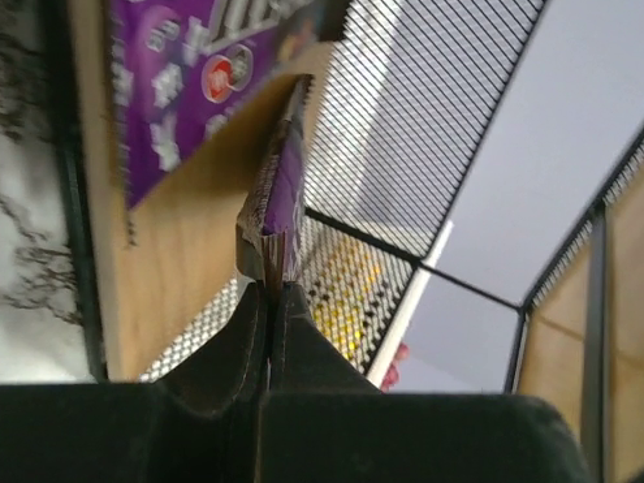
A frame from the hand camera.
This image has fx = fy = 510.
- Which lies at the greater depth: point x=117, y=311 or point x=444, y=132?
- Between point x=117, y=311 and point x=444, y=132, the greater distance from the camera belongs to point x=444, y=132.
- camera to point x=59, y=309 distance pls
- The camera is separated from point x=59, y=309 by 16.0cm.
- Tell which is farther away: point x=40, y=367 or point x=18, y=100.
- Measured from the camera, the farther of point x=40, y=367 and point x=18, y=100 is point x=40, y=367.
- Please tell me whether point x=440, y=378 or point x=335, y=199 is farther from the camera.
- Of point x=440, y=378 and point x=335, y=199, the one farther from the camera is point x=440, y=378.
